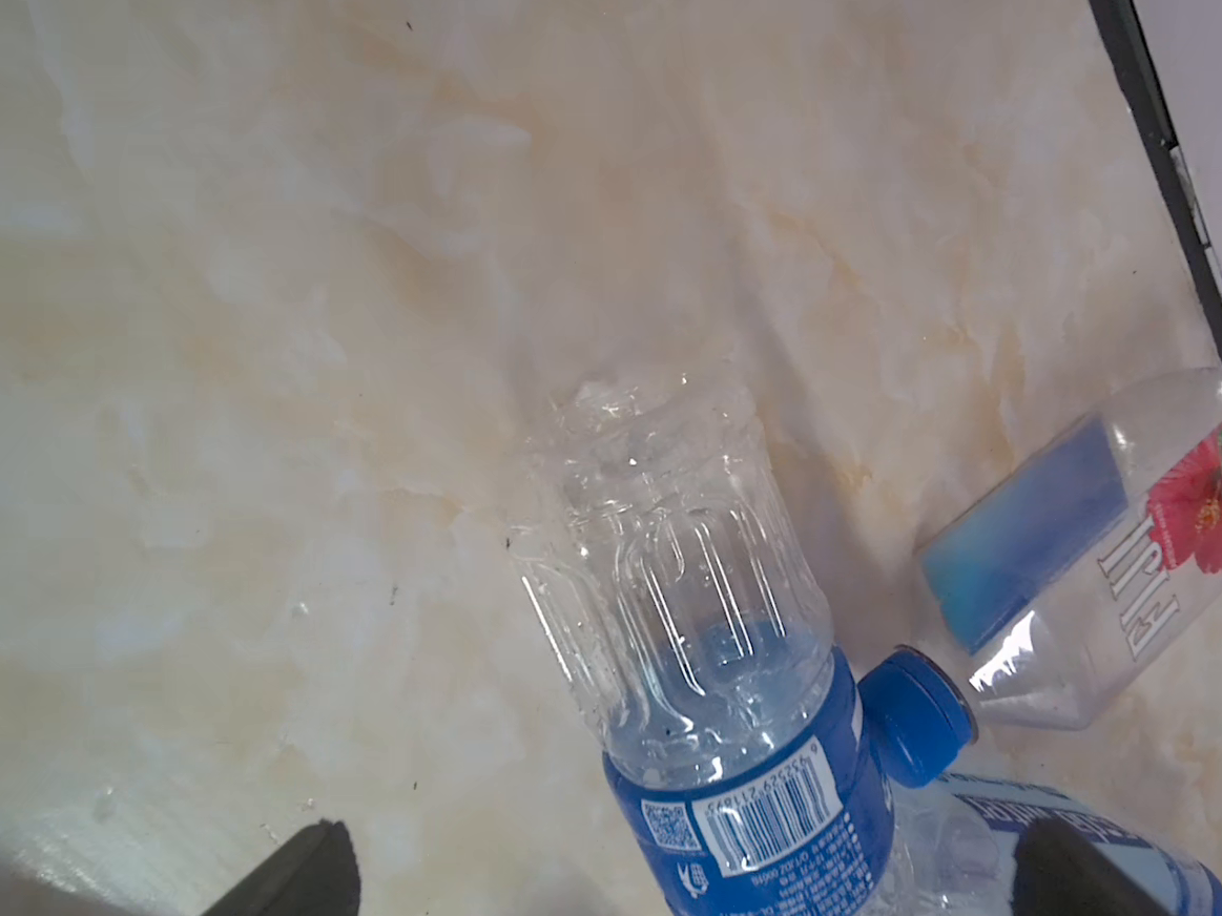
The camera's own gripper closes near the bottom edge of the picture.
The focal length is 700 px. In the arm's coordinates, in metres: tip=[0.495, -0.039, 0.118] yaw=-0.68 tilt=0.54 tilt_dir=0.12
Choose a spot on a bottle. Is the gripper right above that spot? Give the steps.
Bottle: at (1082, 563)
Going straight down, the gripper lands at: (523, 637)
Error right in the picture ≈ 0.142 m
Error up in the picture ≈ 0.017 m
Picture right, in the arm's axes = (cos(yaw), sin(yaw)) = (cos(-0.68), sin(-0.68)) = (0.778, -0.629)
Picture up, in the arm's axes = (-sin(yaw), cos(yaw)) = (0.629, 0.778)
Move = error right · picture right + error up · picture up = 0.142 · (0.778, -0.629) + 0.017 · (0.629, 0.778) = (0.121, -0.076) m
Target = tip + move = (0.495, -0.039) + (0.121, -0.076) = (0.616, -0.115) m
Length of the move = √(0.121² + (-0.076)²) = 0.143 m
Lined up (within 0.02 m)? 0.143 ≥ 0.02, so no
